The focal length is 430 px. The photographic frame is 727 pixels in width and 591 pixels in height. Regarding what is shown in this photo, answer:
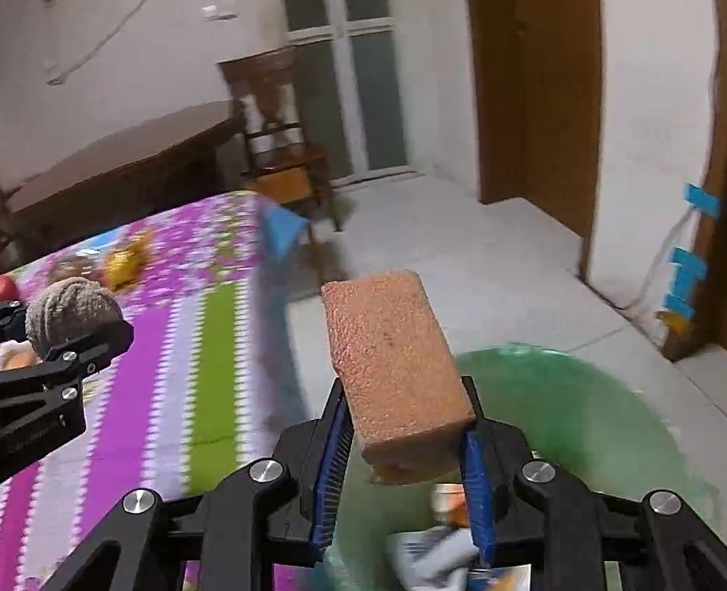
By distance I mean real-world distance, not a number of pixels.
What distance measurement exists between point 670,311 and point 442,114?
1851 millimetres

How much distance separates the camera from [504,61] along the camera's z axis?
5.940 ft

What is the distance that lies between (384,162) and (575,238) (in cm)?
141.5

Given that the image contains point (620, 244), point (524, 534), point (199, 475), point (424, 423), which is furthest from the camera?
point (620, 244)

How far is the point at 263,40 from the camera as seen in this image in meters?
2.069

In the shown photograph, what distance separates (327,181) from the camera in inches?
85.92

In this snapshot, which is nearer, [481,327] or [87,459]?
[87,459]

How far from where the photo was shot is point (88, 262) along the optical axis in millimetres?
540

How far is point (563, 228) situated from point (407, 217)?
2.702ft

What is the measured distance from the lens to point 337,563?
0.216 meters

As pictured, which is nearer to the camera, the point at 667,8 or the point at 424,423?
the point at 424,423

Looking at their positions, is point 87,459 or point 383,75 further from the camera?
point 383,75

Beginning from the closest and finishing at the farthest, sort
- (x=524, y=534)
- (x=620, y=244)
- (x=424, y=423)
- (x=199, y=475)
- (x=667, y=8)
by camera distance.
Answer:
(x=524, y=534)
(x=424, y=423)
(x=199, y=475)
(x=667, y=8)
(x=620, y=244)

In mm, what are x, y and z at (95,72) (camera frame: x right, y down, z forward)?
(-1586, -1251, 1863)

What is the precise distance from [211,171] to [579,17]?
1972 millimetres

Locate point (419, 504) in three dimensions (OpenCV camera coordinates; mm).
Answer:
(46, 186, 345)

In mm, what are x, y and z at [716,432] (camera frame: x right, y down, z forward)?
(997, 412, 870)

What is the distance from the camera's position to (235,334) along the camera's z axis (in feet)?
1.290

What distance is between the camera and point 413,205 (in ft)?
7.812

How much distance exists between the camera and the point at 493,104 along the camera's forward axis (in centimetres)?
193.9

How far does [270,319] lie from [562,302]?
1329 mm

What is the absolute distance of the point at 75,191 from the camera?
1.192 metres

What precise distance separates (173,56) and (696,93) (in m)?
2.434
